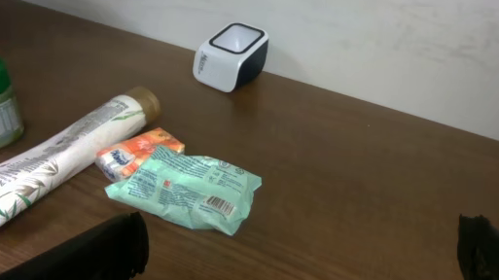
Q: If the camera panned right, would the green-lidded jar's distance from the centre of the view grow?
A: Yes.
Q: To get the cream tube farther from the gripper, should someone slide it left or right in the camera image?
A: Left.
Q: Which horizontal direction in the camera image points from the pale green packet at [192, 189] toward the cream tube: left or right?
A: Left.
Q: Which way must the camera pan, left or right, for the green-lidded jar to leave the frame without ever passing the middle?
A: Right.
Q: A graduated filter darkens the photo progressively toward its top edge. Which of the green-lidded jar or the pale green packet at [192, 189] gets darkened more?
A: The green-lidded jar.
